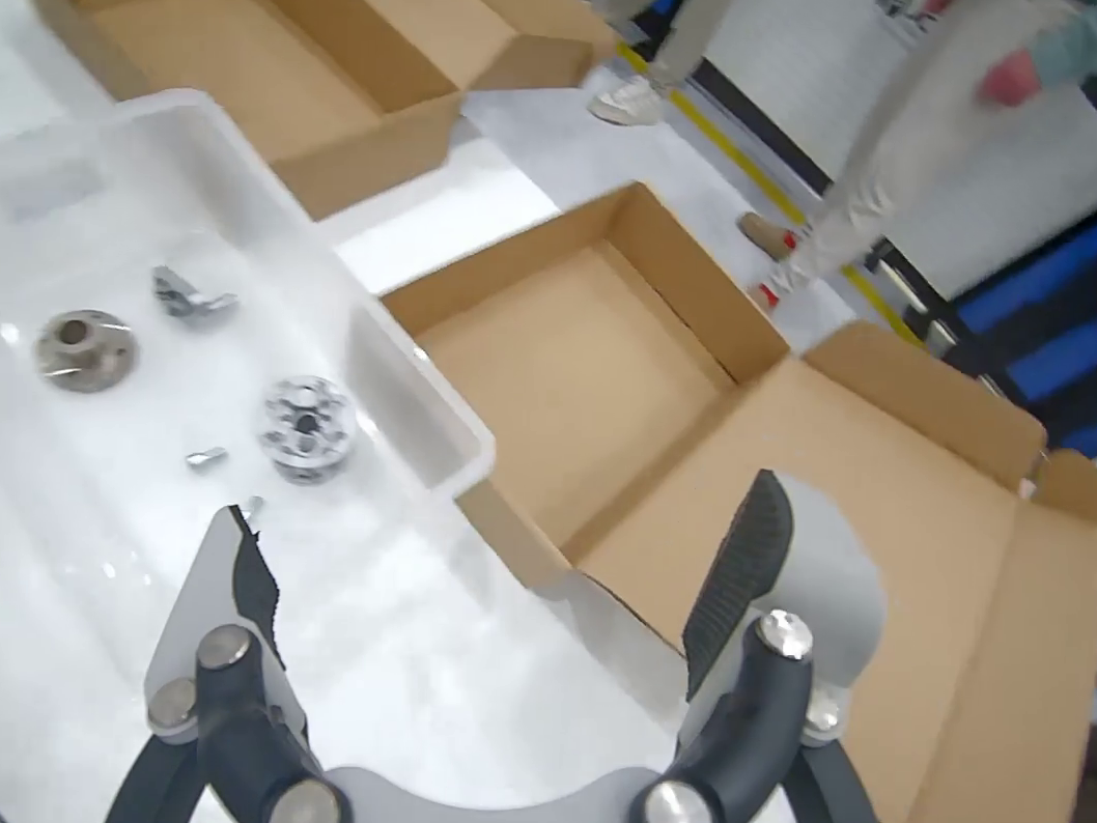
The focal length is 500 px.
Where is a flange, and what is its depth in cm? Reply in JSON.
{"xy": [84, 351], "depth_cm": 28.7}
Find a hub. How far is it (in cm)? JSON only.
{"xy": [309, 422], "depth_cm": 31.8}
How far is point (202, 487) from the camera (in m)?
0.304
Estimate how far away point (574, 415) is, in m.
0.421
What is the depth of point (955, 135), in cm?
103.7
